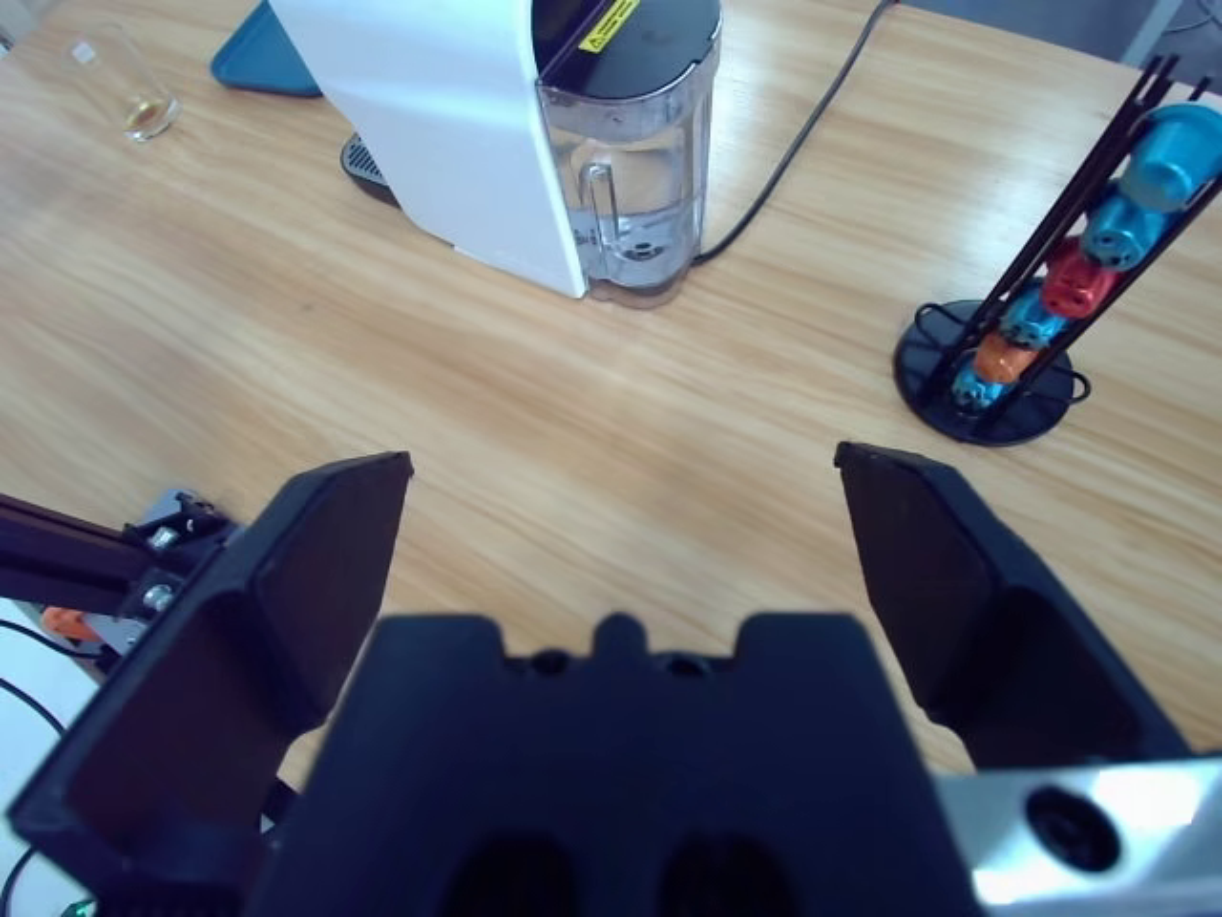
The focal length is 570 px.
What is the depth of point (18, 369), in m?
0.481
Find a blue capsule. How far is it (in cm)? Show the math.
Position in the image: (1028, 325)
Edge pixels: (1012, 301), (1051, 340)
Apparent size = sqrt((1051 - 1012)^2 + (340 - 301)^2) = 55 px
Real size: about 2.7 cm
Depth = focal length * real size / apparent size = 570 * 2.7 / 55 = 28.0 cm
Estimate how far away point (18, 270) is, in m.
0.526
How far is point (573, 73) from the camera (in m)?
0.285
